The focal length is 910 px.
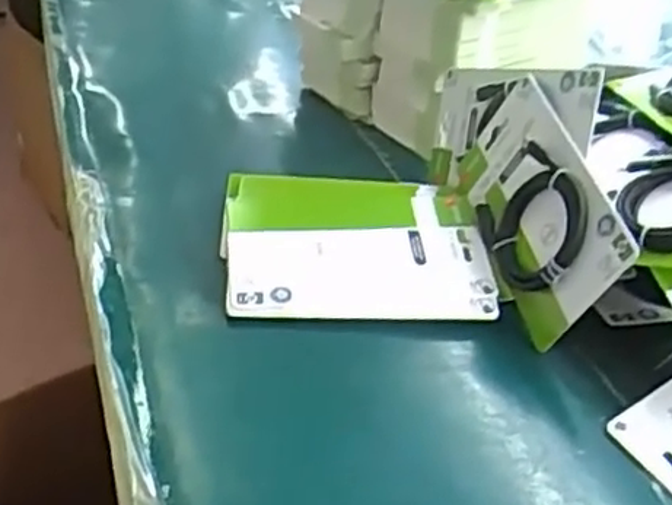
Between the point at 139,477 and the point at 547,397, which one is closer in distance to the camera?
the point at 139,477

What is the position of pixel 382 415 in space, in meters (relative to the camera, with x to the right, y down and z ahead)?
(0.027, 0.095, 0.528)

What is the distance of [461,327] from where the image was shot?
0.604 meters

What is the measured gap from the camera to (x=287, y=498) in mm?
473

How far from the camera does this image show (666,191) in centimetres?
59.1

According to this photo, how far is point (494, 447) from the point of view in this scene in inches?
20.33

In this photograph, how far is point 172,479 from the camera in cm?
47.8

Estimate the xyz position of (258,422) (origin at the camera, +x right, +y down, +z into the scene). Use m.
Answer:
(-0.044, 0.097, 0.518)

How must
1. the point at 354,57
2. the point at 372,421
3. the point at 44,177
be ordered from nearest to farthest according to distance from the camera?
the point at 372,421 < the point at 354,57 < the point at 44,177

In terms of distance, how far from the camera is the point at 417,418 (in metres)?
0.527

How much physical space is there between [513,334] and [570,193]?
0.102 meters

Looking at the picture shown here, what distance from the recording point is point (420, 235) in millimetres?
646

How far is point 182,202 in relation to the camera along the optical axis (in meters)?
0.711

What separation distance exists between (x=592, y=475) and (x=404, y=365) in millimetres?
130

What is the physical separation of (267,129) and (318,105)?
8.1 cm

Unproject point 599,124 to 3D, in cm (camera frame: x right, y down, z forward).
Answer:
(20.5, -9.9, 69.8)

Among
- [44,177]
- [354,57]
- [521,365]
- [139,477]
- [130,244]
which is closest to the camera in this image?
[139,477]

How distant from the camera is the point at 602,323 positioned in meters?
0.608

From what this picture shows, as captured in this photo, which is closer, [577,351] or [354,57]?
[577,351]

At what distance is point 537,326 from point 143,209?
31.4 centimetres

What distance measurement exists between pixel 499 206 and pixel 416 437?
0.211m

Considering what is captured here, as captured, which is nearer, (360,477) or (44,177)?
(360,477)

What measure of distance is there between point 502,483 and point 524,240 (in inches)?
7.61
